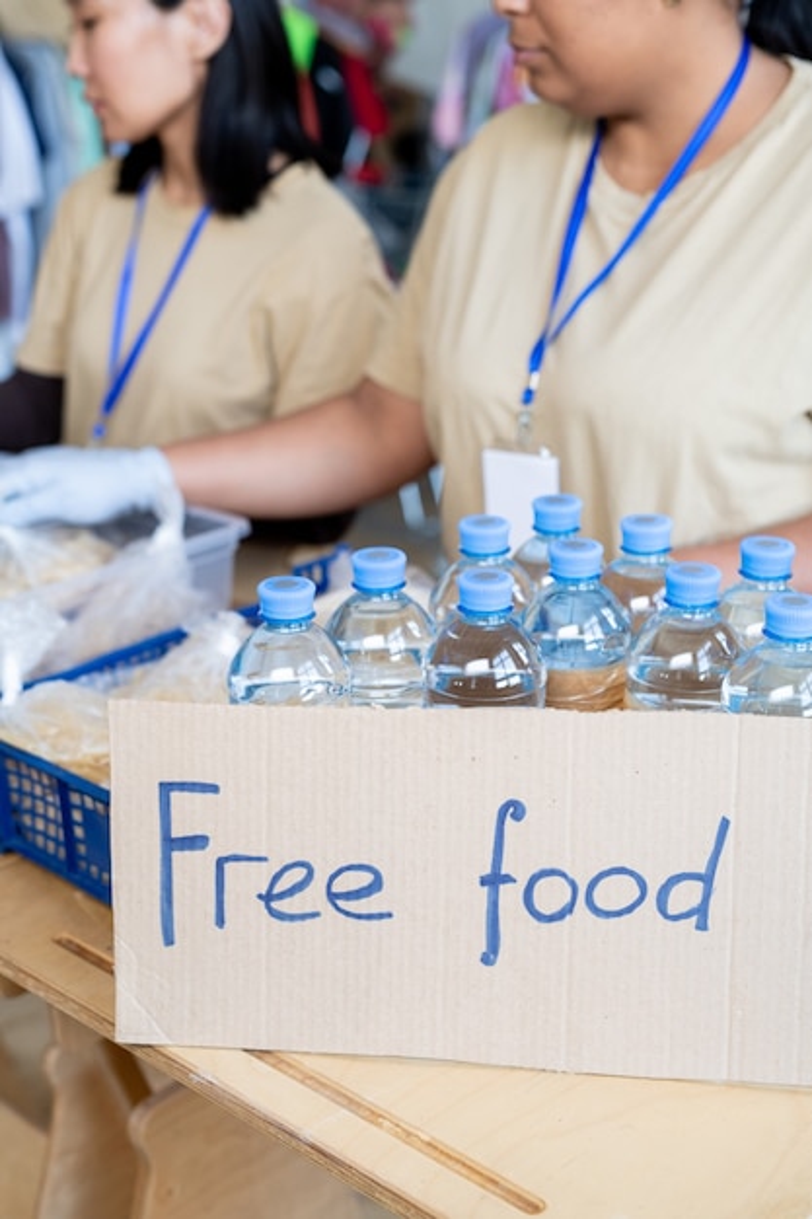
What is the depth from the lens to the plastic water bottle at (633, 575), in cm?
162.1
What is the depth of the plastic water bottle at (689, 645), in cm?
150.9
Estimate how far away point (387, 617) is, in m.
1.577
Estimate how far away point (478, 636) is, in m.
1.505
